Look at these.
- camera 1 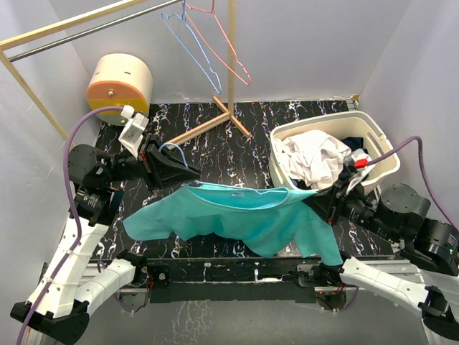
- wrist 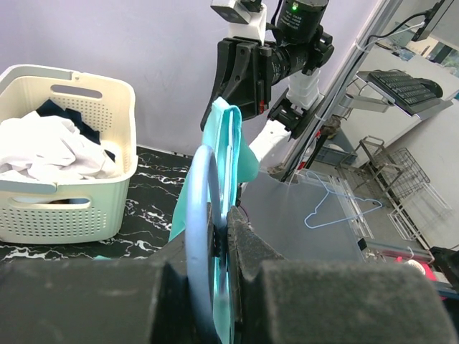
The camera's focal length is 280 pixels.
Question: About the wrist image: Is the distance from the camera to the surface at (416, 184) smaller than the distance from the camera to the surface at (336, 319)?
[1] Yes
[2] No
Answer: [2] No

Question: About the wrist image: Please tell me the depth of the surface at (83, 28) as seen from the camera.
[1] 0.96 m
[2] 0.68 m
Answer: [2] 0.68 m

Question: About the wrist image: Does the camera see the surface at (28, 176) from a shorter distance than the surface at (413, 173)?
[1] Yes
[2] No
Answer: [1] Yes

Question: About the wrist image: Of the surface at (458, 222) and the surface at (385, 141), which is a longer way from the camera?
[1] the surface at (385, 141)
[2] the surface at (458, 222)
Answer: [1] the surface at (385, 141)

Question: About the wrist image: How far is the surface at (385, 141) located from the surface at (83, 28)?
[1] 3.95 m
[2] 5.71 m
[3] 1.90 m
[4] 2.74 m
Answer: [4] 2.74 m

